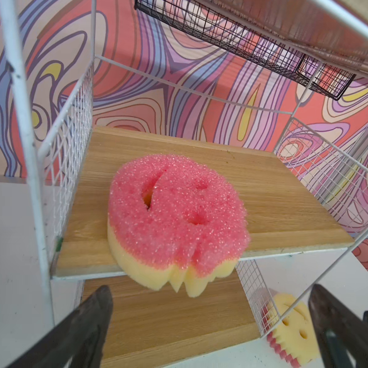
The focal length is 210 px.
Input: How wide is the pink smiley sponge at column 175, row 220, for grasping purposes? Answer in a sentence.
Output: I'd say 3.6 in.
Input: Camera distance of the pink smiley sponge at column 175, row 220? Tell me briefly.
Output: Approximately 5.2 in.
